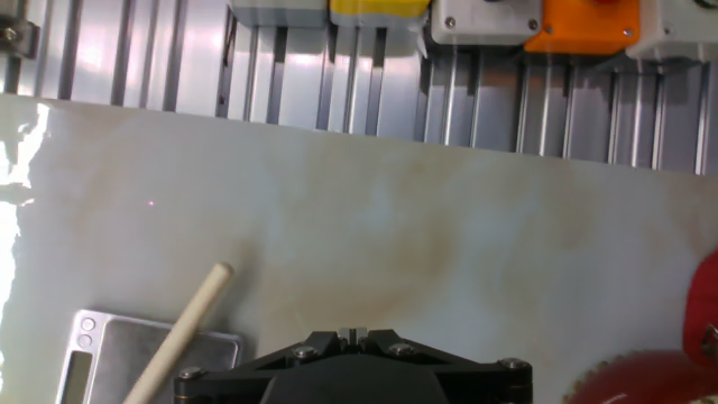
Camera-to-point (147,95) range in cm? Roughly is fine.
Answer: about 40 cm
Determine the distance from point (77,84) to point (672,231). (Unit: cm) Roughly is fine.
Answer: about 49 cm
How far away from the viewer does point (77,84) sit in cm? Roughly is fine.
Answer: about 39 cm
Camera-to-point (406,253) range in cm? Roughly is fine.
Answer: about 41 cm
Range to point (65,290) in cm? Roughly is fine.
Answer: about 39 cm
